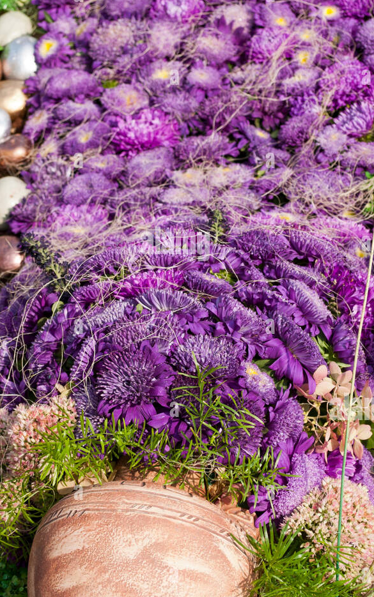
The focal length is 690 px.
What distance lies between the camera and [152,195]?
301cm

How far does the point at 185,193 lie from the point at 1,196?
3.13 ft

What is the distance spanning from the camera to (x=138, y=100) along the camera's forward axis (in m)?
3.40

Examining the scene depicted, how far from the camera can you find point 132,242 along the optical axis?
2516 mm

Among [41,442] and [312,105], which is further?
[312,105]

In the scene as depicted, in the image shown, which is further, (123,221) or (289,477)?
(123,221)

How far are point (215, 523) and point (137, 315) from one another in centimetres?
68

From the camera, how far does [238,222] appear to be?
106 inches

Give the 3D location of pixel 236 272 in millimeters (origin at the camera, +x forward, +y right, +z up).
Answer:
(2427, 176, 94)

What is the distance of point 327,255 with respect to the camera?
246 cm

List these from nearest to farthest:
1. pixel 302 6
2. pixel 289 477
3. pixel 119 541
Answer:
1. pixel 119 541
2. pixel 289 477
3. pixel 302 6

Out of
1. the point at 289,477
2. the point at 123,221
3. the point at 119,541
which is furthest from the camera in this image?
the point at 123,221

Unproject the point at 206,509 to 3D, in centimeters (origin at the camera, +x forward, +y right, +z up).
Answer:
(188, 5, -57)

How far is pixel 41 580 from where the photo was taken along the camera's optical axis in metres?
1.82

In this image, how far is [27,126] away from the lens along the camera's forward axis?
3.51m

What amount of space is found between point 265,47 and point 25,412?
2.28 metres

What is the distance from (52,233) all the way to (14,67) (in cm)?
139

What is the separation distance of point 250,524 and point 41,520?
60 cm

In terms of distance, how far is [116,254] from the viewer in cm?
240

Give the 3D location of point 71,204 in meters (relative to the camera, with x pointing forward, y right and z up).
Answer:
(3.08, -0.52, 0.43)

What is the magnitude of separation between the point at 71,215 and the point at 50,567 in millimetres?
1602

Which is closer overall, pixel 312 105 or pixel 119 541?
pixel 119 541

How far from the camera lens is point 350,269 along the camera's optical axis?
2428mm
